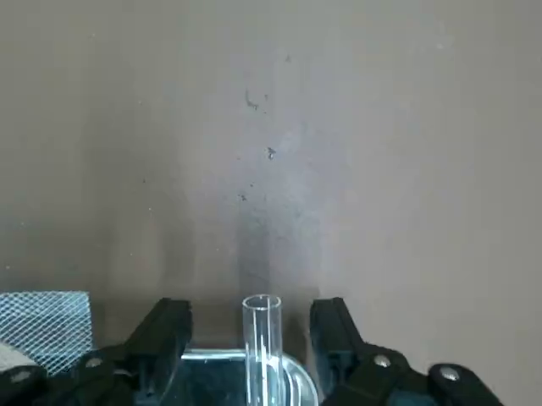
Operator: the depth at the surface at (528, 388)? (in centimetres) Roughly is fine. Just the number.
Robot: 19
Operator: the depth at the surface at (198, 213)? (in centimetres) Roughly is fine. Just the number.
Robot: 19
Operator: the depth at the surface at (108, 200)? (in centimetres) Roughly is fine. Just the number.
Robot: 19
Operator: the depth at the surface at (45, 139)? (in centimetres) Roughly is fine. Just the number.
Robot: 19
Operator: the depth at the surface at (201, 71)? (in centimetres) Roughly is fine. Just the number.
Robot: 20
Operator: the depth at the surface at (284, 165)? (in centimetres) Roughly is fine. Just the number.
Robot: 20
